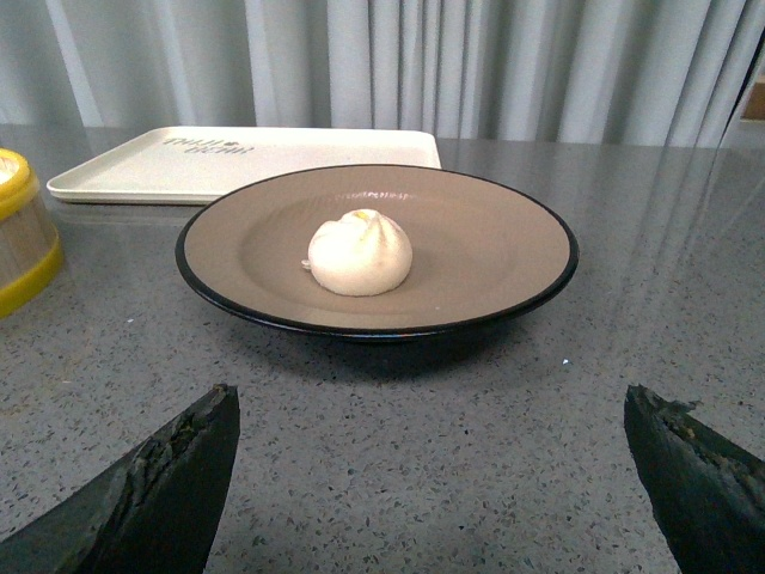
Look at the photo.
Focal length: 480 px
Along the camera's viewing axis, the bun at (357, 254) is 24.7 centimetres out.
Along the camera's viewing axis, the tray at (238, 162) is 56.7 centimetres out.
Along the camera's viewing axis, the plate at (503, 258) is 28.3 centimetres out.
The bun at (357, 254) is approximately 5.5 centimetres in width.
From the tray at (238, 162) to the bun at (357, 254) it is 38.2 centimetres.
